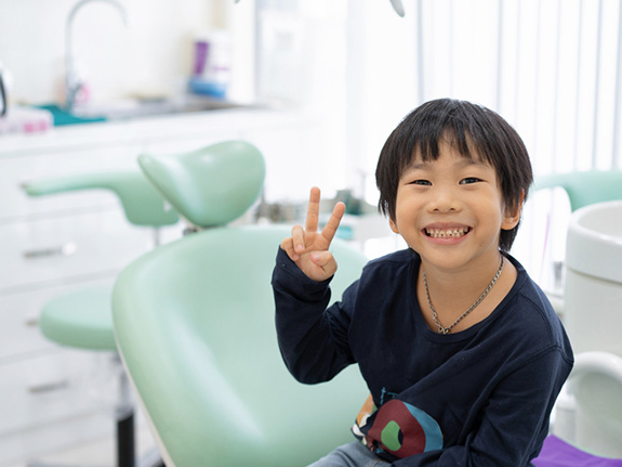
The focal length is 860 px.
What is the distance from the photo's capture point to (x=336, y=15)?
3.22m

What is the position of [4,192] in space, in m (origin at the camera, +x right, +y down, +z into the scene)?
(-0.90, -0.12, 2.54)

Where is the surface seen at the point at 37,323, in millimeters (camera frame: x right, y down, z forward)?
(-833, 273, 2641)

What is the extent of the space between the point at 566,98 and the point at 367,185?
0.64 m

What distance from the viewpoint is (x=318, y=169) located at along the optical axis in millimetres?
3254

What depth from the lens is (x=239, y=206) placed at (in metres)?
1.62

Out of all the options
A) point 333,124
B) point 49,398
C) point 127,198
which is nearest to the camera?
point 127,198

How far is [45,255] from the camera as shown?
8.64 ft

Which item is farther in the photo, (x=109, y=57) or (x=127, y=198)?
(x=109, y=57)

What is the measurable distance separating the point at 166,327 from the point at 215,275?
0.19 metres

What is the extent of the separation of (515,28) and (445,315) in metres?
1.56

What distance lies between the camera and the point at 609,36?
7.48ft

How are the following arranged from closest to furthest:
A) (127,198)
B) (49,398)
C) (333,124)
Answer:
(127,198)
(49,398)
(333,124)

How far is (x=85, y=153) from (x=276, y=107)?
2.73 ft

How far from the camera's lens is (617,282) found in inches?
52.8

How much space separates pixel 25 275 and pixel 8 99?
0.57m

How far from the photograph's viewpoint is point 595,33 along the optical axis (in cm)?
230

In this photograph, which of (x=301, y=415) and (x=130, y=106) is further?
(x=130, y=106)

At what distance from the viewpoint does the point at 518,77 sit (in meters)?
2.53

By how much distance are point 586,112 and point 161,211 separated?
1.19 metres

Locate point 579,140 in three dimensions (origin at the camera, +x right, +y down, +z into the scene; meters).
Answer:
(0.75, -0.26, 2.40)

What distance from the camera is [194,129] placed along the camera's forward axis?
2.89 metres
